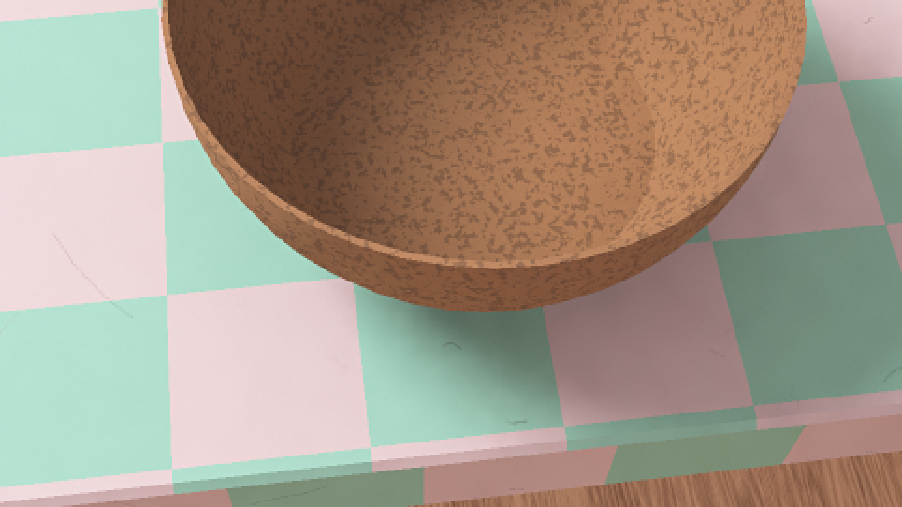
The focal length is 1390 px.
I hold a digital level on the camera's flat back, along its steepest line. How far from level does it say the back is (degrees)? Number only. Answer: 30
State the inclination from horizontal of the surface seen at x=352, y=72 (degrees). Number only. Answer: 0
